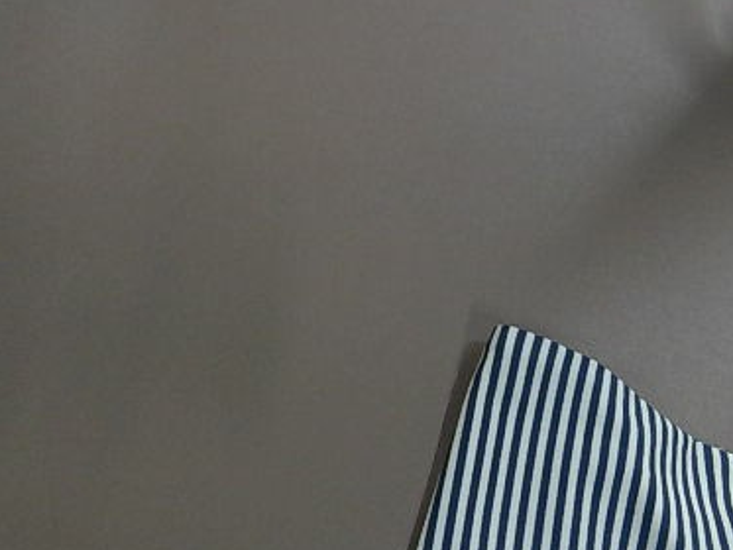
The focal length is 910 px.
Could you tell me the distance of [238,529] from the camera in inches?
12.01

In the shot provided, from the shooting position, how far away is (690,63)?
0.421 metres

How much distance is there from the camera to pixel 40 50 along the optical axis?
36.1cm

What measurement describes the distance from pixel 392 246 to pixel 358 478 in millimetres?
91

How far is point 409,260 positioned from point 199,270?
0.080 meters

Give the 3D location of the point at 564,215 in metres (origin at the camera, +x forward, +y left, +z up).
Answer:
(0.377, -0.082, 0.025)

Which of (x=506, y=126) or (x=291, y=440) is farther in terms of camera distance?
(x=506, y=126)

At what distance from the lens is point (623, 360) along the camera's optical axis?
356 mm

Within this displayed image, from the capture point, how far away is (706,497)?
0.337 metres

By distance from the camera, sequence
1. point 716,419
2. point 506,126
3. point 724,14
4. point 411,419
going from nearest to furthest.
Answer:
1. point 411,419
2. point 716,419
3. point 506,126
4. point 724,14

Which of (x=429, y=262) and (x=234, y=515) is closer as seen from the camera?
(x=234, y=515)

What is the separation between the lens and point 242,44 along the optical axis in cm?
37.9

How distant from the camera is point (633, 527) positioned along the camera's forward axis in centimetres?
32.6

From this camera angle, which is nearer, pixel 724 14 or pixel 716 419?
pixel 716 419

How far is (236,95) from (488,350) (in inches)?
5.62

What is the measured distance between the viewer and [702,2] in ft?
1.430

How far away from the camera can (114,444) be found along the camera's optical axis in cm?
30.8

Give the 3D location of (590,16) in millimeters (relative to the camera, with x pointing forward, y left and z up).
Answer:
(420, -102, 118)

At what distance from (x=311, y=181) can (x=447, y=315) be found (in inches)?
2.95

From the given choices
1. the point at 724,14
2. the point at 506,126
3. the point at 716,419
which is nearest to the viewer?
the point at 716,419

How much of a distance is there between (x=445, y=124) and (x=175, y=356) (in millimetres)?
148

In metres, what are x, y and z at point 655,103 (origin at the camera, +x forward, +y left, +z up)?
(0.408, -0.129, 0.077)

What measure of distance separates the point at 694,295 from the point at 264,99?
0.633 feet
